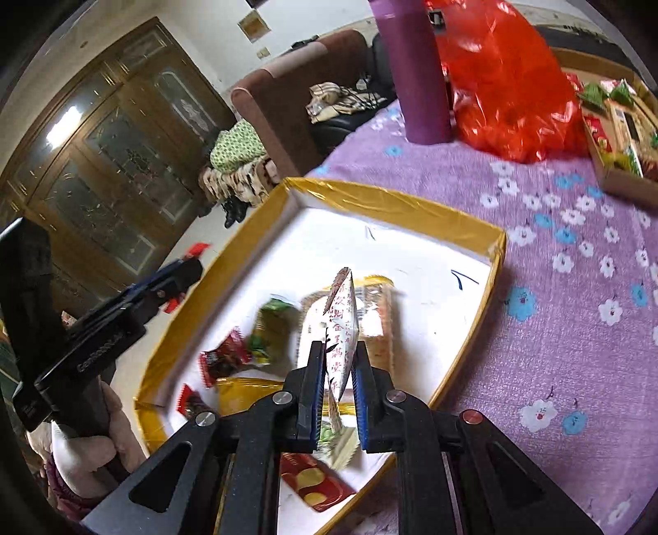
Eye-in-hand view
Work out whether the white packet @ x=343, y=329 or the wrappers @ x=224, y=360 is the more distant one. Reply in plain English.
Comparing how far the white packet @ x=343, y=329 and the wrappers @ x=224, y=360 are from the camera, the farther is the wrappers.
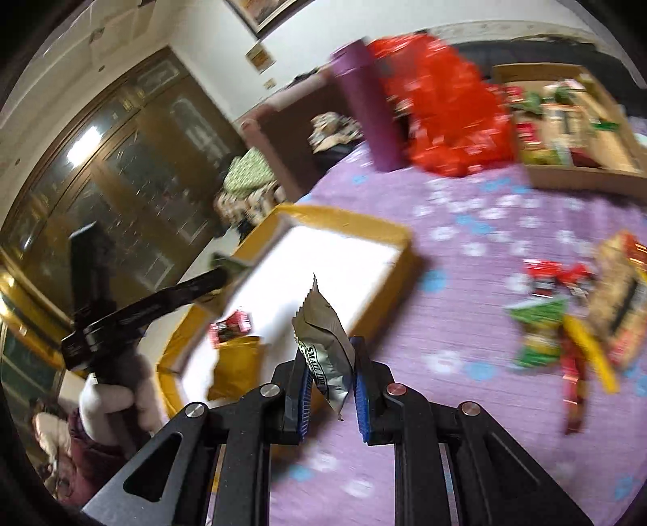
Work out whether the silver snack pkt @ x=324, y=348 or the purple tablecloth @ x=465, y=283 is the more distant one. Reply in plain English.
Comparing how far the silver snack pkt @ x=324, y=348 and the purple tablecloth @ x=465, y=283 are from the camera, the farther is the purple tablecloth.
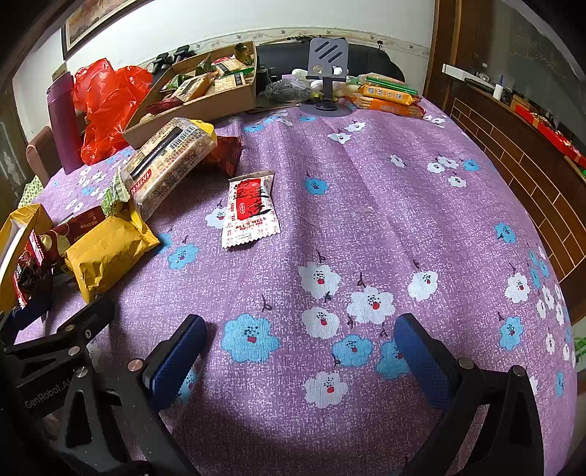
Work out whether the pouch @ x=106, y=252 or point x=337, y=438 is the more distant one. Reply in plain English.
Comparing how far the pouch @ x=106, y=252 and point x=337, y=438 are from the camera, the farther is the pouch @ x=106, y=252.
